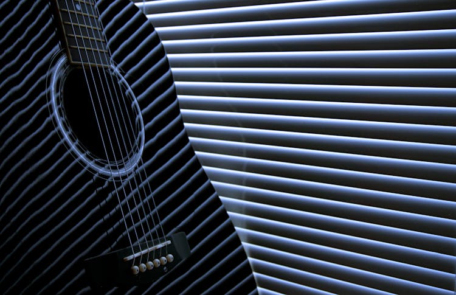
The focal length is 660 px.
What is the maximum extent of the guitar bridge? Answer in a sentence.
=> The true length of the guitar bridge, not its pixel size, is 11.9 cm.
